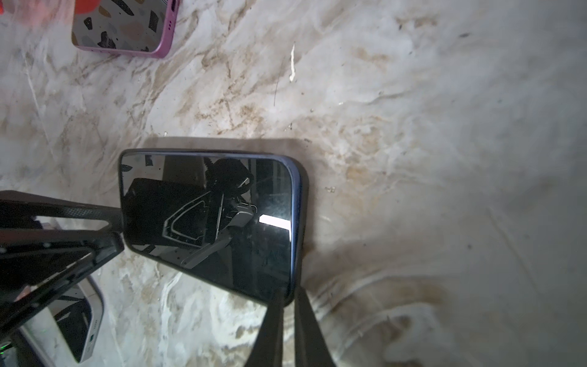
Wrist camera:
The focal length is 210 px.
Operator: How far away from the fingertips is the dark blue phone case at x=299, y=222?
Robot: 3.3 centimetres
